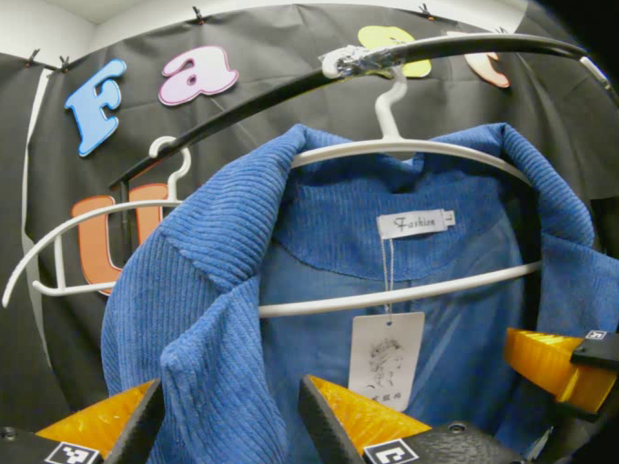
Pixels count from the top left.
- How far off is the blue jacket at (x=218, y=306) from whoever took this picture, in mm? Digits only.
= 101
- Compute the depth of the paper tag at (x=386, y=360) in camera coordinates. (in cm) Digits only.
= 15.6
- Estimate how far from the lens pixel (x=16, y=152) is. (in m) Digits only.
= 0.474
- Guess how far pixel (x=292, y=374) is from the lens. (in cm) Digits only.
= 14.7
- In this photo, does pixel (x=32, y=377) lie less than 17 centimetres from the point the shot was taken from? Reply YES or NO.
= NO
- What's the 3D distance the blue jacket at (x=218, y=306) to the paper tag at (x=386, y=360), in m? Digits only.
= 0.113
